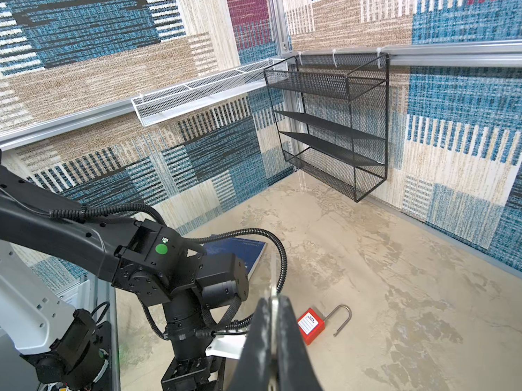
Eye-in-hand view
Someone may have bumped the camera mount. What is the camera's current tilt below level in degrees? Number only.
34
